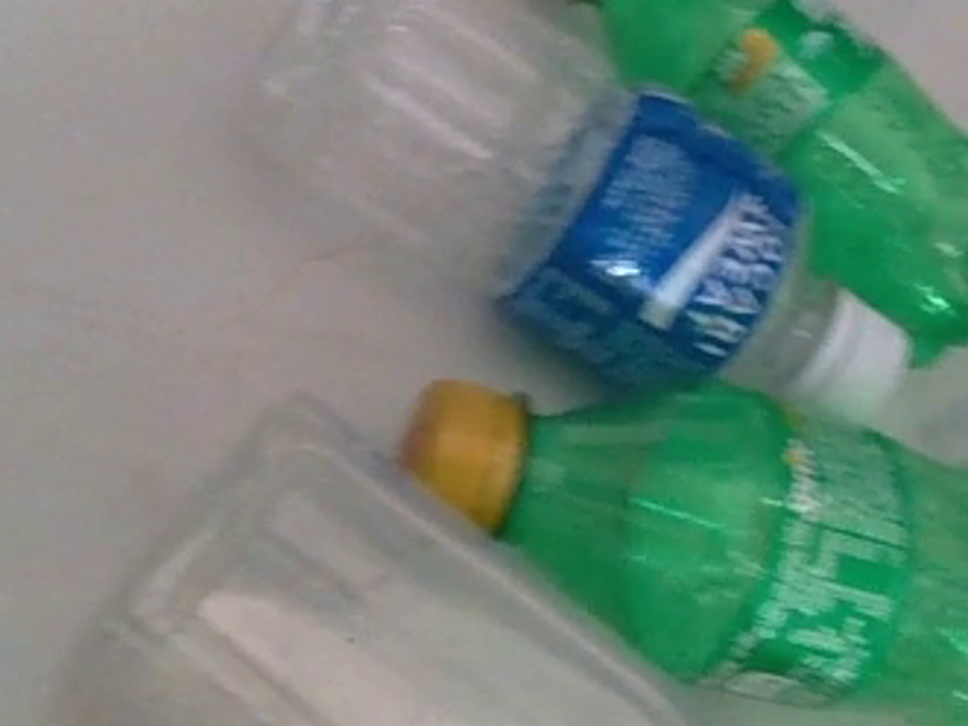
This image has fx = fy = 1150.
### To move the green Sprite bottle near (x=820, y=563) onto the spot of the Pocari bottle near (x=618, y=226) by the shortest path, which way does it go in the image, right or left?
left

### Starting at the middle of the photo, does the path to the green Sprite bottle near (x=820, y=563) head away from or towards the right border?
towards

### Wiping the photo from its left edge toward its right edge, which gets reached sooner, the yellow cap near (x=463, y=446) or the Pocari bottle near (x=618, y=226)?
the yellow cap

### Scanning this photo from bottom to top, which of the Pocari bottle near (x=618, y=226) or the green Sprite bottle near (x=820, y=563) do you reach last?
the Pocari bottle

